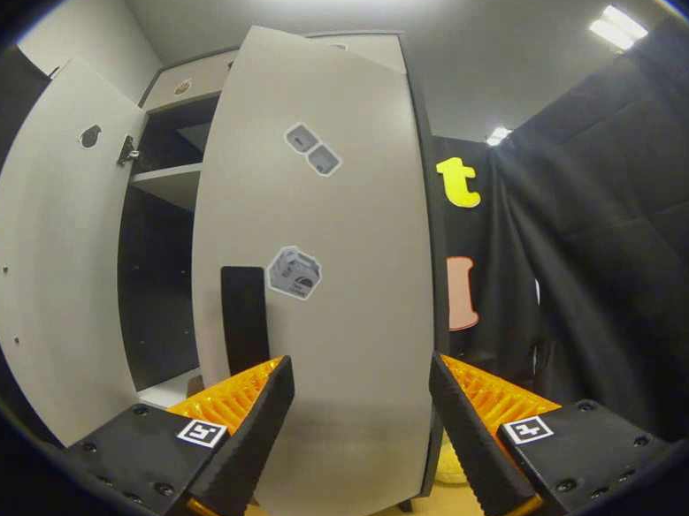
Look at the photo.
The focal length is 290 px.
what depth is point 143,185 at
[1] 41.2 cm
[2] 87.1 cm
1
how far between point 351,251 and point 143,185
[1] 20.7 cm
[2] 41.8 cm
2
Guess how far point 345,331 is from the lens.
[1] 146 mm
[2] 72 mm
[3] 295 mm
3
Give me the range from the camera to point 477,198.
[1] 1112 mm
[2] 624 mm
1
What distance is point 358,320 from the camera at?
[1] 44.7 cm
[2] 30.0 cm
2
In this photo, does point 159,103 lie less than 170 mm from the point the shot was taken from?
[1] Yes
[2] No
2
